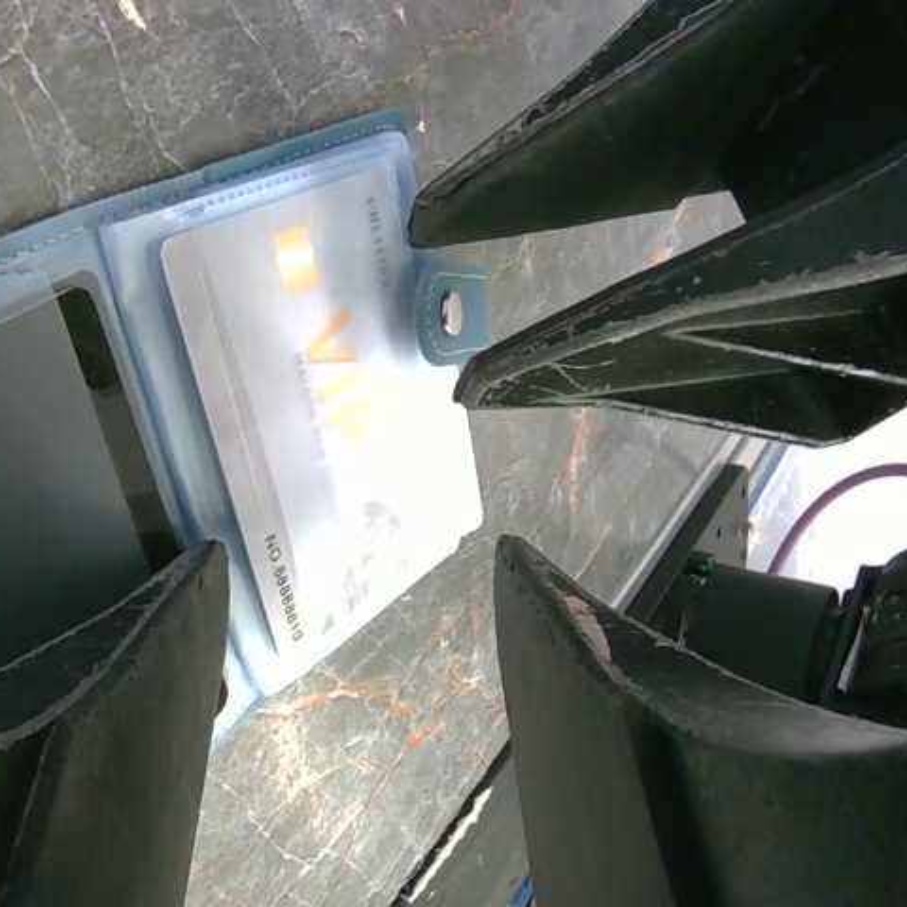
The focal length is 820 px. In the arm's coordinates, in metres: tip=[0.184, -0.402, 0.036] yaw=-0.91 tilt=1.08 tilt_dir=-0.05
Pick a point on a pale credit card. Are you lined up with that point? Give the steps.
Pale credit card: pixel (335, 416)
Where the gripper would land if it went straight down: (299, 545)
Offset right in the image ≈ 0.008 m
Offset up in the image ≈ 0.025 m
Image right, in the arm's axes = (cos(yaw), sin(yaw)) = (cos(-0.91), sin(-0.91)) = (0.614, -0.790)
Image up, in the arm's axes = (-sin(yaw), cos(yaw)) = (0.790, 0.614)
Move = offset right × image right + offset up × image up = 0.008 × (0.614, -0.790) + 0.025 × (0.790, 0.614) = (0.025, 0.009) m
Target = tip + move = (0.184, -0.402) + (0.025, 0.009) = (0.209, -0.393) m
Length of the move = √(0.025² + 0.009²) = 0.027 m
Lined up (within 0.02 m)? 0.027 ≥ 0.02, so no
